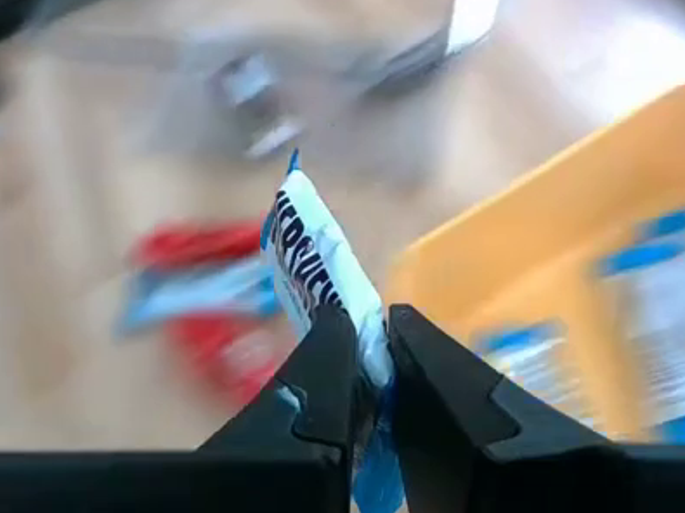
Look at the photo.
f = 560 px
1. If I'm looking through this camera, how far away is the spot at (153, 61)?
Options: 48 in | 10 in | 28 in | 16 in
16 in
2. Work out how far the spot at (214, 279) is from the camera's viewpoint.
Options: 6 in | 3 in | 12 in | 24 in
12 in
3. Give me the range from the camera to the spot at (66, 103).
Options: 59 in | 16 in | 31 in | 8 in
16 in
